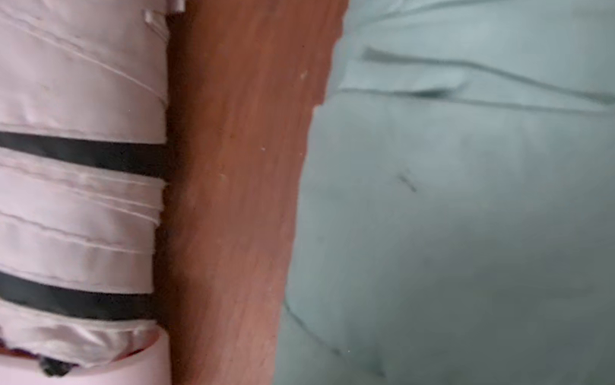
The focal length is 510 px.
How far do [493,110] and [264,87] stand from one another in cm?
7.3

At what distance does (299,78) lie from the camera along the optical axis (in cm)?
13.1

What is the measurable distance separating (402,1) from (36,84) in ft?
0.256

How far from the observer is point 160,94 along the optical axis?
0.441 ft

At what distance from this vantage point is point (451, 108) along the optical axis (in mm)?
76

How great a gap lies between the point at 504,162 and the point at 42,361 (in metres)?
0.113

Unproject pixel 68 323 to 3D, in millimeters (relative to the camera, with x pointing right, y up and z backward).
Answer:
(-49, -27, -132)

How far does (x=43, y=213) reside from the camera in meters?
0.126

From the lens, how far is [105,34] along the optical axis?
123mm

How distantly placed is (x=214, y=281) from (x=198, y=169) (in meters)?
0.028

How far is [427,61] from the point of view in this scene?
7.8cm

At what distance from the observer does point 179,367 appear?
0.158 metres

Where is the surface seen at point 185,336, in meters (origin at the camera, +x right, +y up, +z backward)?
(-0.031, -0.037, -0.156)

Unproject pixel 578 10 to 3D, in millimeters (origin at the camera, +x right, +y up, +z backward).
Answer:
(40, 26, -69)

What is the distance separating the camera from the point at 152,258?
0.157 metres

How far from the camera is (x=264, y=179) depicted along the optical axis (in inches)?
5.44
